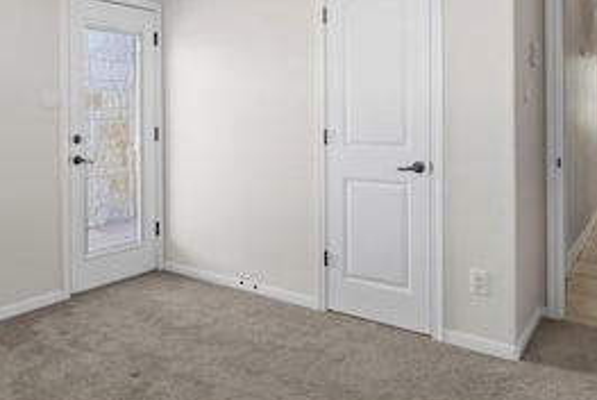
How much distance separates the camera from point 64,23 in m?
3.47

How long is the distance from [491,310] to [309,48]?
5.86 feet

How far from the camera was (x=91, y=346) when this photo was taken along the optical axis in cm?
303

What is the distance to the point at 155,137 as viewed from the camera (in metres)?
4.30

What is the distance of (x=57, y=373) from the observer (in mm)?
2707

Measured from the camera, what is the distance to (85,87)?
12.2 ft

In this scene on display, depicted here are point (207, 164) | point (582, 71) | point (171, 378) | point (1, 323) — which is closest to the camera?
point (171, 378)

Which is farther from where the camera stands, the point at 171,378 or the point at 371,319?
the point at 371,319

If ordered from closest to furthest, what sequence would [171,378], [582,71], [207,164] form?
[171,378] < [207,164] < [582,71]

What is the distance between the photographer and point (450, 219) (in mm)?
3323

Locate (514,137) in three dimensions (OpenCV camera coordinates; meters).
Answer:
(1.05, -0.35, 3.11)

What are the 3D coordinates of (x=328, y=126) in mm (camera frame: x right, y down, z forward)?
(151, -484, 3628)

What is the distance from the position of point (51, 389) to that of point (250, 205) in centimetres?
185

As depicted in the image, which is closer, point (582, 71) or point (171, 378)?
point (171, 378)

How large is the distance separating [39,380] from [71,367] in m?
0.18

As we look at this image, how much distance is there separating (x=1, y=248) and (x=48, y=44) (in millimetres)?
1327

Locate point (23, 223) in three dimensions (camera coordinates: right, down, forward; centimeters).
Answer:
(-174, 15, 339)

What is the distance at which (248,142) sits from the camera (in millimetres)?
3965

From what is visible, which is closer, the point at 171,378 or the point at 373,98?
the point at 171,378

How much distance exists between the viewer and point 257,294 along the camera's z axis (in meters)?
4.02

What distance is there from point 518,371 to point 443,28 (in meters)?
1.74

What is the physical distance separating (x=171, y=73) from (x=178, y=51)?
0.62 ft

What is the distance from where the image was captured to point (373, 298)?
3.62m
